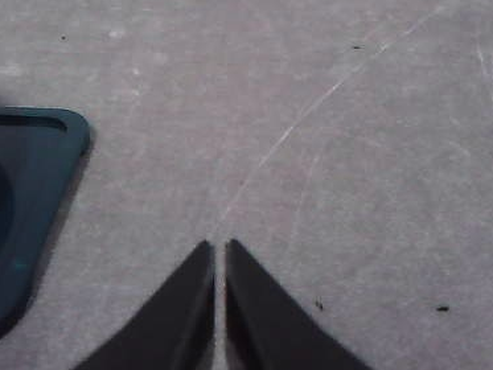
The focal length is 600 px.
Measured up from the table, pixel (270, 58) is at 0 cm.
